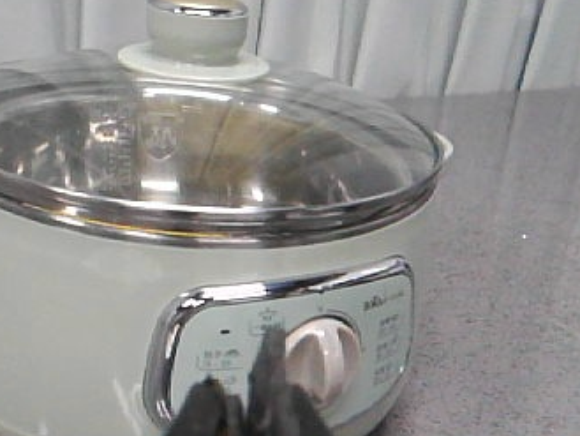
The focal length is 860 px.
The camera sees the point at <515, 45> at a depth of 108cm.
The camera sees the point at <249, 281> at a depth of 32cm.
The camera sees the point at <332, 0> at a depth of 92cm.
